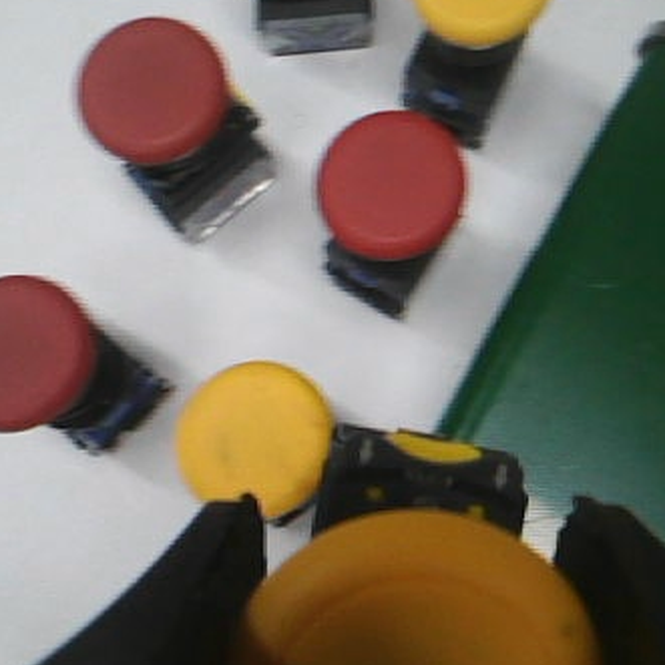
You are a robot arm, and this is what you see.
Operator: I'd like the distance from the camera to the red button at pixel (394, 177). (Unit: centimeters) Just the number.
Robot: 24.3
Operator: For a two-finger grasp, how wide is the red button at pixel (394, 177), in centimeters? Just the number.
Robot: 3.6
